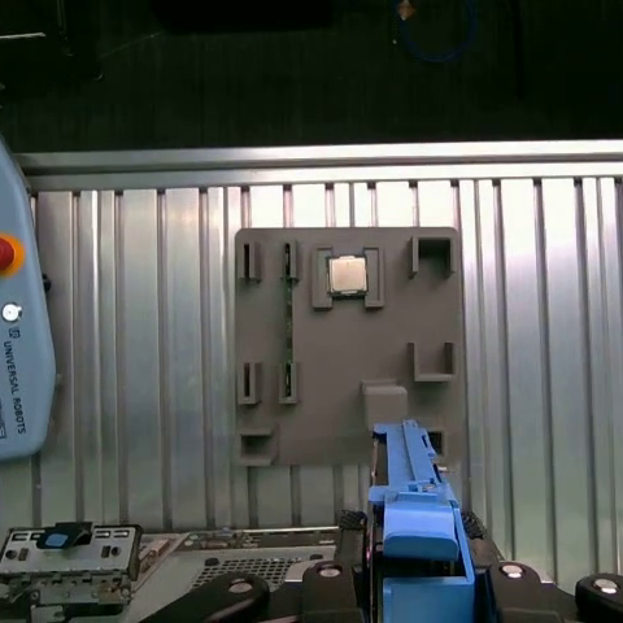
The distance of the chip @ x=347, y=275 from the grey fixture plate @ x=347, y=343 is about 6 cm.
The chip @ x=347, y=275 sits 46 cm from the camera.
The teach pendant @ x=3, y=338 sits 43 cm from the camera.
To grasp the chip @ x=347, y=275, the gripper must open about 3 cm.
